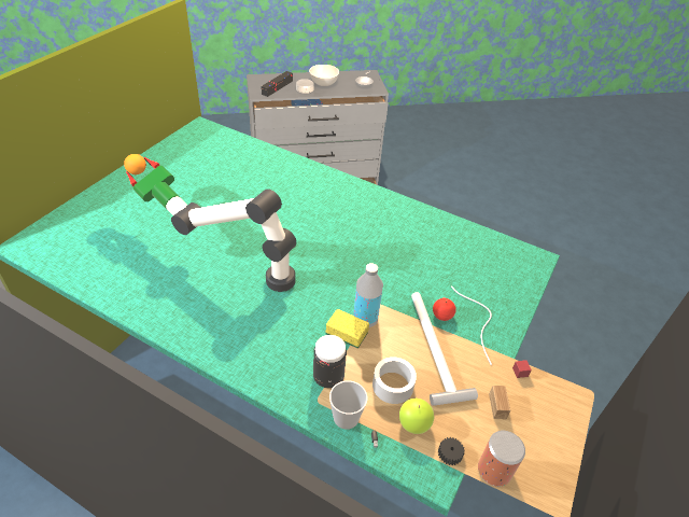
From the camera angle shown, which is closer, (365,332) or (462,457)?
(462,457)

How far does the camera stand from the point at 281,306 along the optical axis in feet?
4.97

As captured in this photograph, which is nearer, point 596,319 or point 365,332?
point 365,332

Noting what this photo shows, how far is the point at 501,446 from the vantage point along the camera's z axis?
1.14m

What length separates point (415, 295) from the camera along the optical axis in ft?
5.04

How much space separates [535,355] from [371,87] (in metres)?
1.44

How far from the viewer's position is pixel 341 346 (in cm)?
128.6

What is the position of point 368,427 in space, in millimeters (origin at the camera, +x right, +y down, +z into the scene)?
(55, 382, 1275)

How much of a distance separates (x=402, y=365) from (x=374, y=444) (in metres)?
0.20

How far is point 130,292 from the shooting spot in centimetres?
152.2

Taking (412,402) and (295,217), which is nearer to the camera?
(412,402)

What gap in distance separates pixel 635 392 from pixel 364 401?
936 mm

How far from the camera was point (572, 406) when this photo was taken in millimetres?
1342

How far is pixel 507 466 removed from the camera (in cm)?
112.4

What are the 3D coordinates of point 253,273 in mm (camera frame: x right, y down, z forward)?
(-258, 41, 1598)

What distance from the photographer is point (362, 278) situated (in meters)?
1.39

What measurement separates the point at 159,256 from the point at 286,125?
1.20 metres
